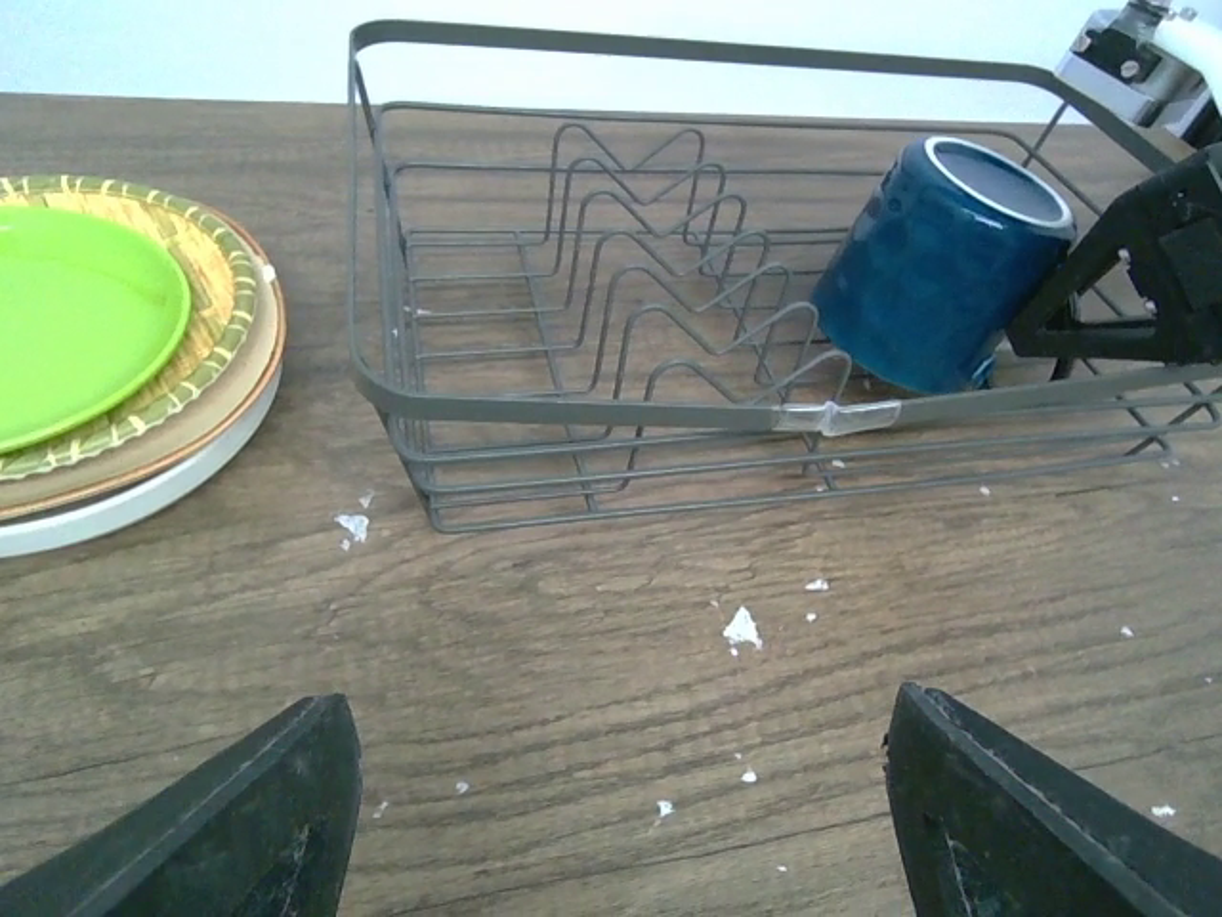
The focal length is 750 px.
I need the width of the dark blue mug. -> 7.8 cm
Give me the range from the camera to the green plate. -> Close to 30.9 cm.
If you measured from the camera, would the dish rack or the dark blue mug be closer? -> That's the dark blue mug.
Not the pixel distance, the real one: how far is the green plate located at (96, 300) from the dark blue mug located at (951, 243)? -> 35.4 cm
